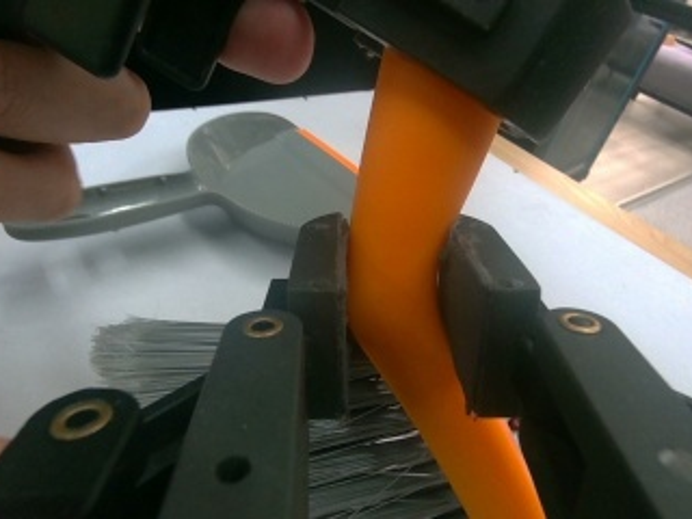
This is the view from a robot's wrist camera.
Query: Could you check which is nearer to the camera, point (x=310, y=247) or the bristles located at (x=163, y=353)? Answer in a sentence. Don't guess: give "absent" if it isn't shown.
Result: The closer one is point (x=310, y=247).
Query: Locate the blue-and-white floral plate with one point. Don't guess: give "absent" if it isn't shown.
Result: absent
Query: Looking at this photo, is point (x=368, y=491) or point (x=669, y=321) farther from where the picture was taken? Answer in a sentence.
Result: Point (x=669, y=321) is further.
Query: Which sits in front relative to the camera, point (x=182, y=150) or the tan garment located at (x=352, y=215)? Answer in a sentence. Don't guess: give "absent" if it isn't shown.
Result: absent
